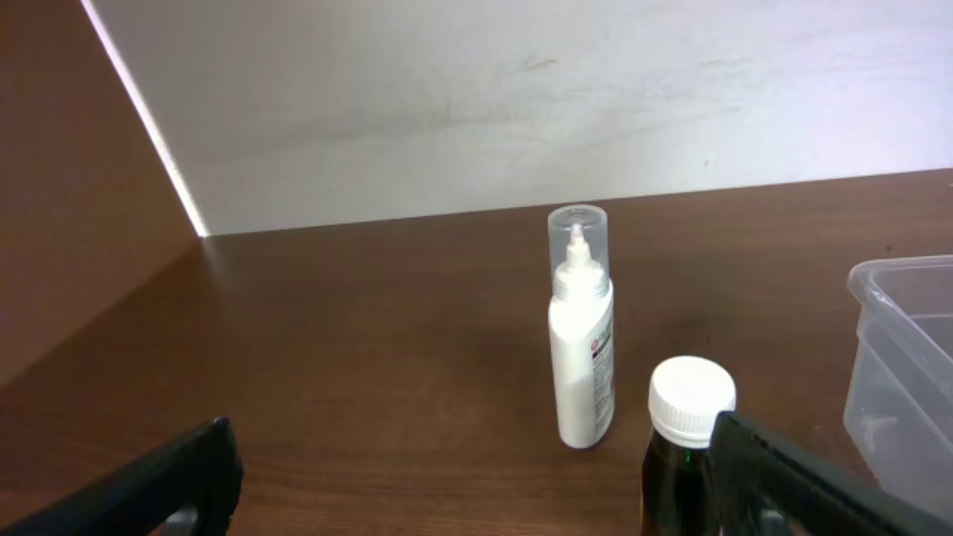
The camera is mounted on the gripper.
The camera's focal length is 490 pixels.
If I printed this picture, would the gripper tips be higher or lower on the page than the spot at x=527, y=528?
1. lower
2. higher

2. higher

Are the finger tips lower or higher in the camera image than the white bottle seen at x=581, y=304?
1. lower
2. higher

1. lower

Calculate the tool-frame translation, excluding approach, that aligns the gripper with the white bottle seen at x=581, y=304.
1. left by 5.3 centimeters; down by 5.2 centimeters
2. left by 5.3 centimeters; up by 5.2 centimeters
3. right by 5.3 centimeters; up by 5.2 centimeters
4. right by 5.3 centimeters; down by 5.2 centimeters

4. right by 5.3 centimeters; down by 5.2 centimeters

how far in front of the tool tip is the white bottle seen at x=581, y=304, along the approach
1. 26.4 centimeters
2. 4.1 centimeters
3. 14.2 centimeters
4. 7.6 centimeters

3. 14.2 centimeters

